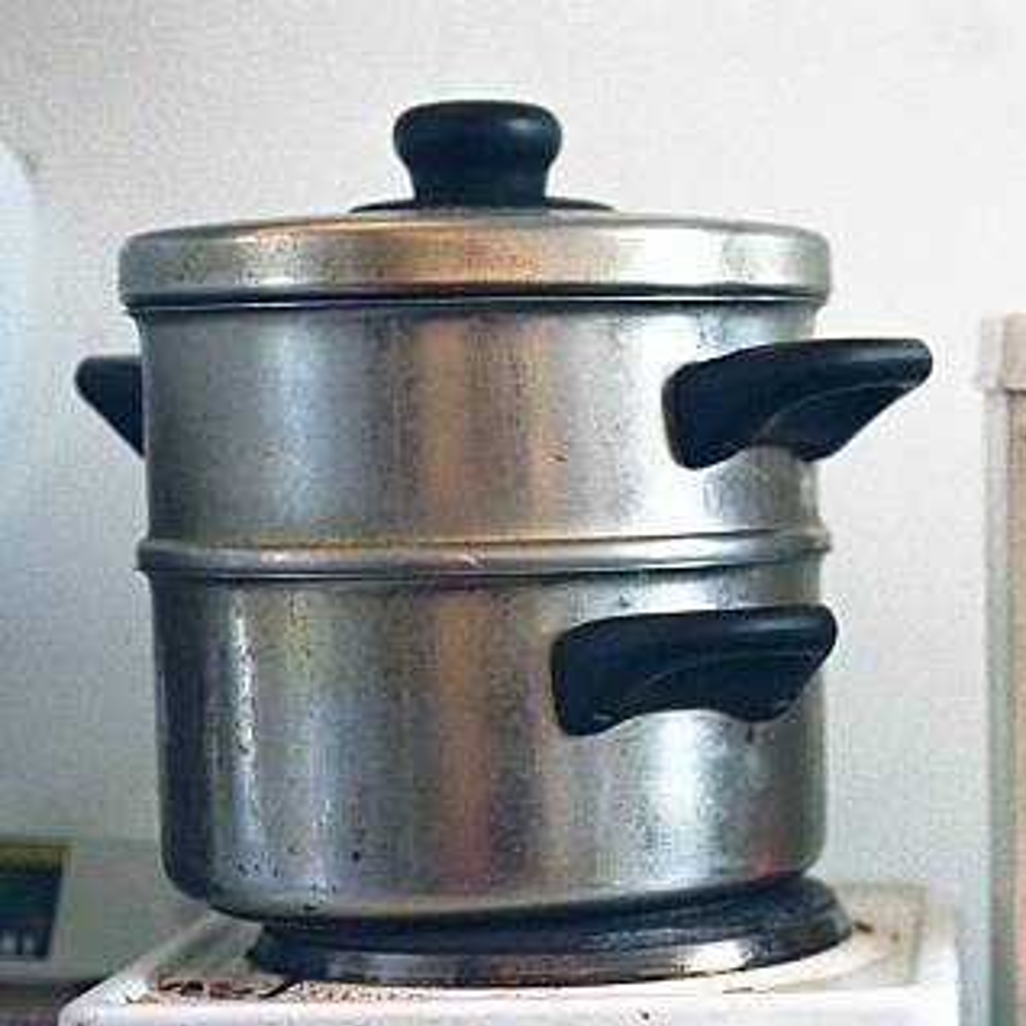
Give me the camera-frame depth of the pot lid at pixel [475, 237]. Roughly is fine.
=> 120 centimeters
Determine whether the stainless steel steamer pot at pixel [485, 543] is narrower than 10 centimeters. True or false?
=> false
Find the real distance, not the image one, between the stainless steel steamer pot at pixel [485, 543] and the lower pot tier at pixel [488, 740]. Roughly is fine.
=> 6 centimeters
